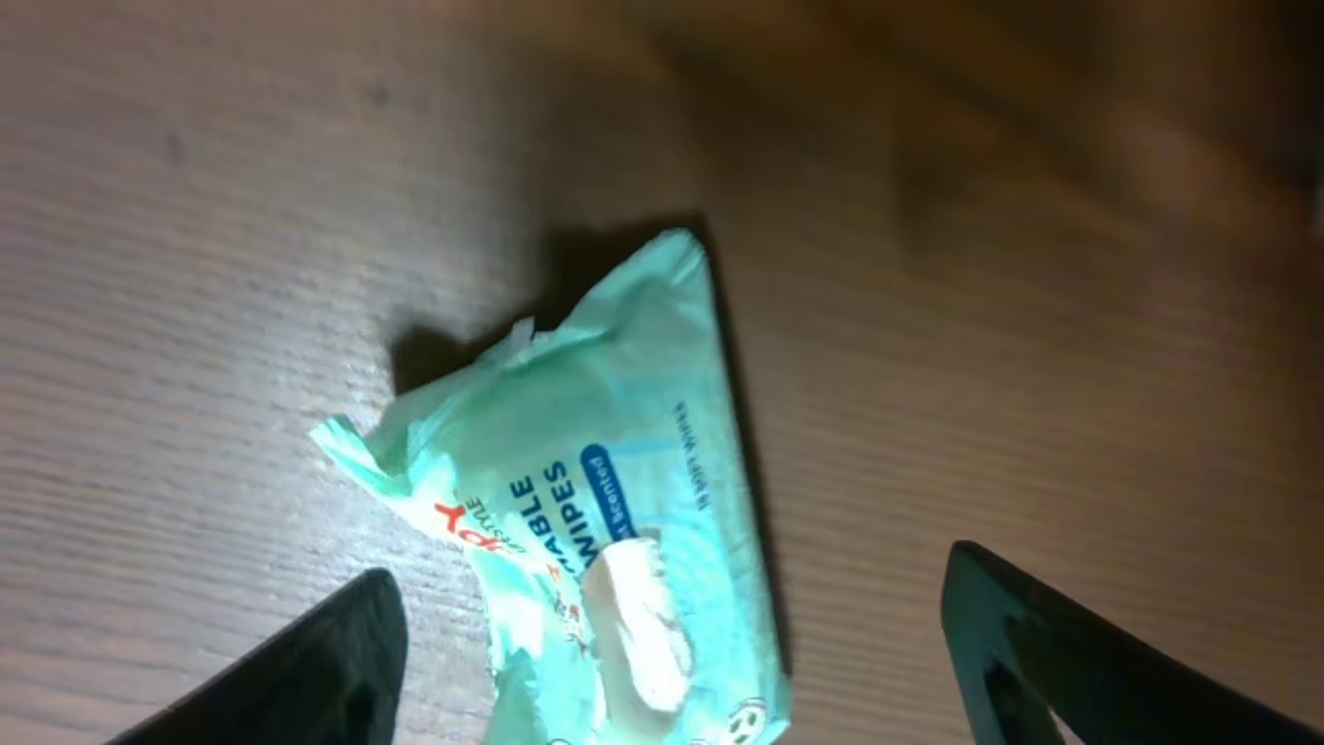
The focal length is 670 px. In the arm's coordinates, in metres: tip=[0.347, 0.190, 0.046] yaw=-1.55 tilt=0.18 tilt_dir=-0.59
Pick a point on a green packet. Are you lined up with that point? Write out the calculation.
Green packet: pixel (559, 462)
Where the gripper would land: (641, 531)
Error right in the image ≈ -0.014 m
Error up in the image ≈ 0.013 m
Image right, in the arm's axes = (cos(yaw), sin(yaw)) = (cos(-1.55), sin(-1.55)) = (0.021, -1.000)
Image up, in the arm's axes = (-sin(yaw), cos(yaw)) = (1.000, 0.021)
Move = error right × image right + error up × image up = -0.014 × (0.021, -1.000) + 0.013 × (1.000, 0.021) = (0.013, 0.014) m
Goal = tip + move = (0.347, 0.190) + (0.013, 0.014) = (0.360, 0.204) m
Distance to move = √(0.013² + 0.014²) = 0.019 m
Lined up (within 0.02 m)? 0.019 < 0.02, so yes
